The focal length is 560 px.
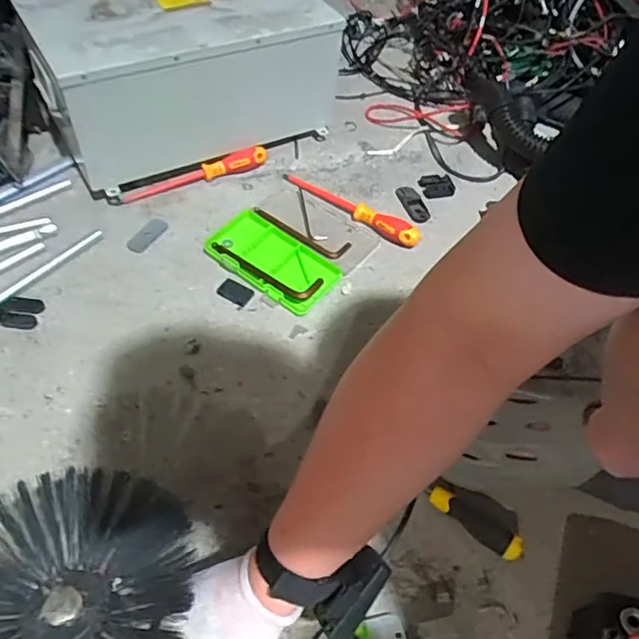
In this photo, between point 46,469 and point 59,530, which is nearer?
point 59,530

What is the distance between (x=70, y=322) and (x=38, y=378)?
8.9 centimetres

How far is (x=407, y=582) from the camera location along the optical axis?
579 millimetres

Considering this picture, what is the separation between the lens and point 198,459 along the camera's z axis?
638mm

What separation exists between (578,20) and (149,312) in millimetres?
972

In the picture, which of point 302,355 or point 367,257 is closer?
point 302,355

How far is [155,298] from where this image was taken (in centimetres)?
76.8

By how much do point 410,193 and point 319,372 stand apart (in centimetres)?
37.9

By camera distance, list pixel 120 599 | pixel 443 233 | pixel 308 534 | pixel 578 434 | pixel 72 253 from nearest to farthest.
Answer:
pixel 308 534 < pixel 120 599 < pixel 578 434 < pixel 72 253 < pixel 443 233

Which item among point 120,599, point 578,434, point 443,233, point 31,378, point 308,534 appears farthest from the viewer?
point 443,233

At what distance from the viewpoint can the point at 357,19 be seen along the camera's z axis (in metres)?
1.22

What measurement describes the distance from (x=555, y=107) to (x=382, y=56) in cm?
37.0

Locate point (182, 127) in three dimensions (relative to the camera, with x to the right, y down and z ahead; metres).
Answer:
(-0.218, -0.306, 0.894)

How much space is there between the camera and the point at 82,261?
0.79m

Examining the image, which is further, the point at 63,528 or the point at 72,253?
the point at 72,253

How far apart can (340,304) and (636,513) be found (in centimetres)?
43.3

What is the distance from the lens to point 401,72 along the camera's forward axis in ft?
3.75

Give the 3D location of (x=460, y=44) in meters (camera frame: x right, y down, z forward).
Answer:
(0.287, -0.559, 1.139)

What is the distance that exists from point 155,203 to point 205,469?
1.432ft

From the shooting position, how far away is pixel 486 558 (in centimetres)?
59.4

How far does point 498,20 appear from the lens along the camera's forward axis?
1129 millimetres

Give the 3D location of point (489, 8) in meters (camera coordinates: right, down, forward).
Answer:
(0.344, -0.631, 1.137)

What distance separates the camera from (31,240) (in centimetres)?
79.5
